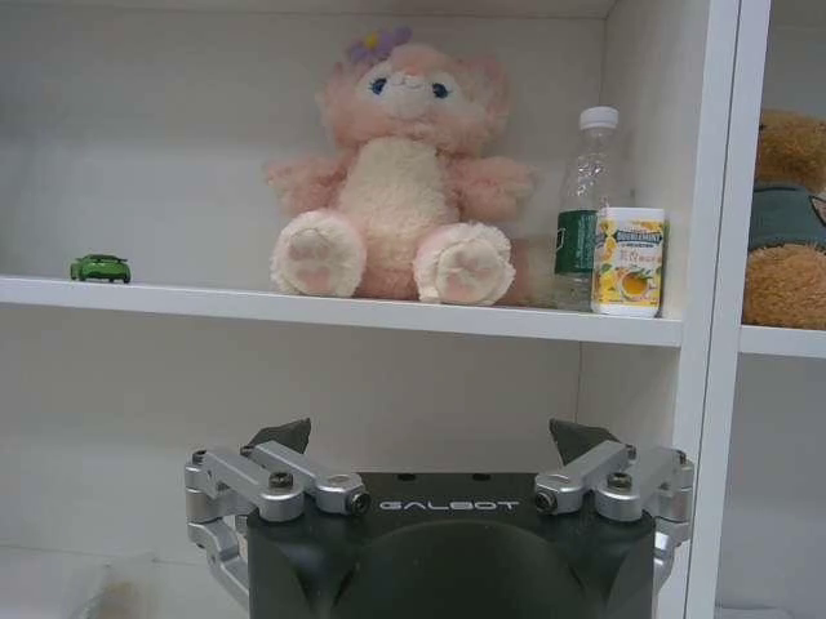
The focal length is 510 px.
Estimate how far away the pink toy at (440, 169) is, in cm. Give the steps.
Real size ~ 21.8 cm
Edge pixels: (292, 163), (530, 173)
Apparent size = sqrt((530 - 292)**2 + (173 - 163)**2) = 238 px
Distance = focal length * real size / apparent size = 510 * 21.8 / 238 = 46.7 cm
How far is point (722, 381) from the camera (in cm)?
33.9
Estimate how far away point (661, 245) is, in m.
0.367
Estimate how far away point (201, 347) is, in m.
0.609
